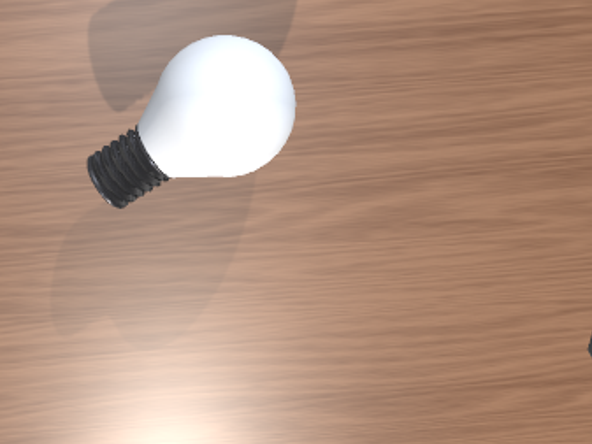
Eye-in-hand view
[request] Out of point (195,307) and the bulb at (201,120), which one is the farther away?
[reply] point (195,307)
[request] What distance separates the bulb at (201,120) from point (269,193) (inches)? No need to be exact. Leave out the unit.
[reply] 2
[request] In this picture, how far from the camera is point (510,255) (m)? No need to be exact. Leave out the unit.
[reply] 0.26
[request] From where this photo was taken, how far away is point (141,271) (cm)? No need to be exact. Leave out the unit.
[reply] 24
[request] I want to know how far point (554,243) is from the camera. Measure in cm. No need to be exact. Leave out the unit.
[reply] 26
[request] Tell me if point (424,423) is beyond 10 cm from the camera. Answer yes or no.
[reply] Yes
